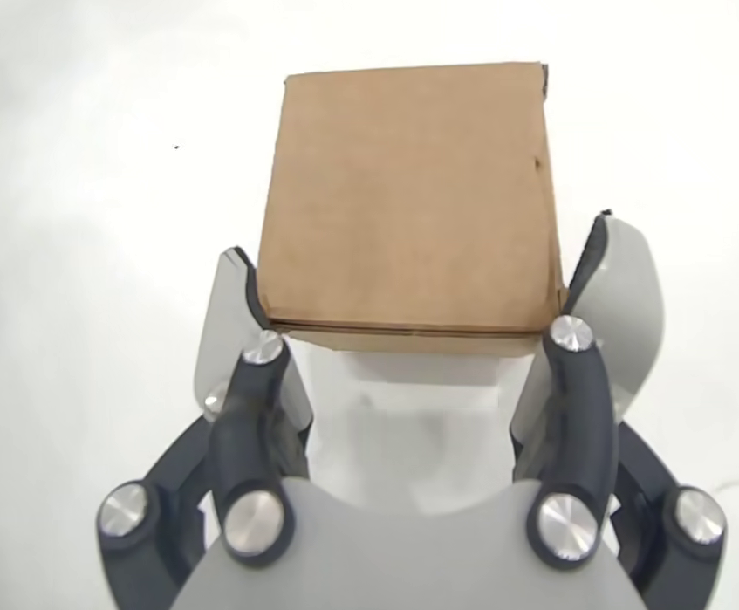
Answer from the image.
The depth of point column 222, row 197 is 8.9 in.
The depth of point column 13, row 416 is 9.0 in.
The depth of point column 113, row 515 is 3.1 in.
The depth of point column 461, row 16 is 8.5 in.
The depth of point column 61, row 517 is 8.4 in.
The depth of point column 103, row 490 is 8.3 in.
